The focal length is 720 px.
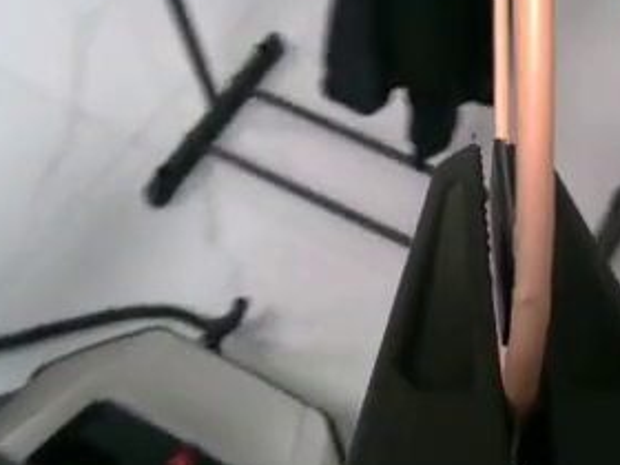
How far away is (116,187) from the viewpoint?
1.323 meters

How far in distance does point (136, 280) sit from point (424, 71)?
0.684 meters

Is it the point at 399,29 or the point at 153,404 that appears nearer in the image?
the point at 399,29

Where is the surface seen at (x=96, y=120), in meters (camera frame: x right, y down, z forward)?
(-0.387, -0.209, 1.390)

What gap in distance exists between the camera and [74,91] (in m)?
1.423

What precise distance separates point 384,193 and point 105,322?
49.7 cm

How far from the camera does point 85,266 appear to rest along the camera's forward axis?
1261mm

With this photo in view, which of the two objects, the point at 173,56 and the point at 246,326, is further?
the point at 173,56

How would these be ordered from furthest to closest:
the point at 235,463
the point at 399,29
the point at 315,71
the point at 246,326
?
the point at 315,71
the point at 246,326
the point at 235,463
the point at 399,29

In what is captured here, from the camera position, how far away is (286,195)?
1282mm

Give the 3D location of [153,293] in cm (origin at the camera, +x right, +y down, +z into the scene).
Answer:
(-24.7, 9.6, 122.8)

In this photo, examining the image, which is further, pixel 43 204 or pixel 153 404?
pixel 43 204

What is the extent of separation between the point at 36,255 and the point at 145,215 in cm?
18.2

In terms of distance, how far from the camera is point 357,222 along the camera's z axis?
1239 millimetres

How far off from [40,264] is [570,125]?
0.960 metres

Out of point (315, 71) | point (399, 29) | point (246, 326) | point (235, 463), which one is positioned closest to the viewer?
point (399, 29)

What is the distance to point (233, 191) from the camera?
129.4 cm

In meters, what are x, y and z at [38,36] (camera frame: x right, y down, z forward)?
(-0.528, -0.390, 1.492)

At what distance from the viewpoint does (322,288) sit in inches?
47.18

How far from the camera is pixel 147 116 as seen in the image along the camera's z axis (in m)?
1.385

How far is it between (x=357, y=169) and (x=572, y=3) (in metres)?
0.590

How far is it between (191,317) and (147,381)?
0.960ft

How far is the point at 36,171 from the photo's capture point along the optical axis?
4.438 ft
